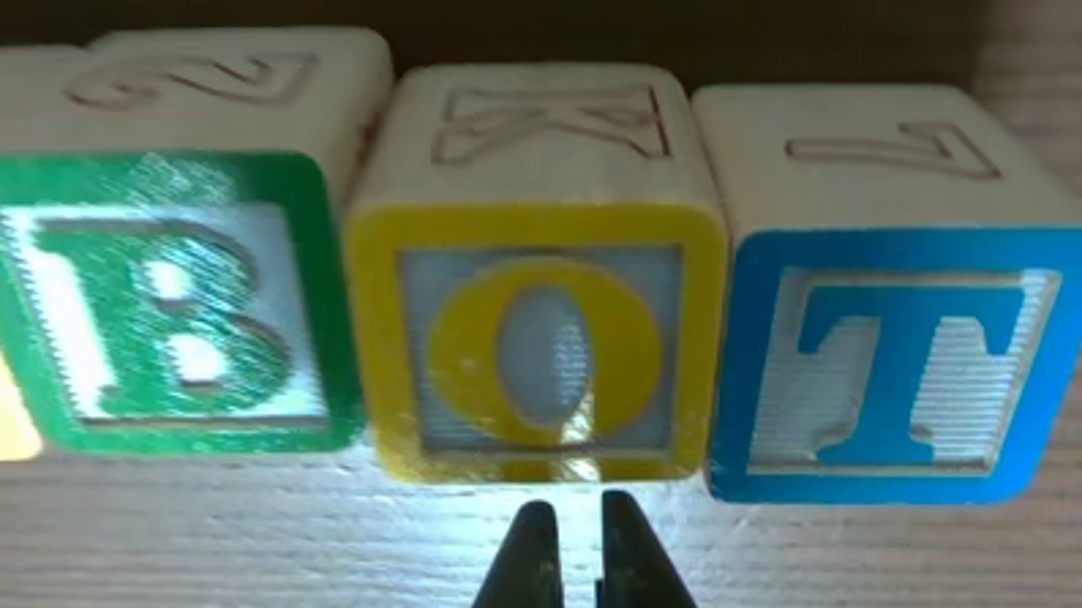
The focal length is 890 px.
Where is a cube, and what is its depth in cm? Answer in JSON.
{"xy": [145, 189], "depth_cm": 6.6}
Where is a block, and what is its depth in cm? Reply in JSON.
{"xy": [922, 257], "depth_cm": 6.8}
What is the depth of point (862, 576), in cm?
13.2
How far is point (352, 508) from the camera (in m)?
0.13
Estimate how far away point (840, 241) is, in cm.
6.8
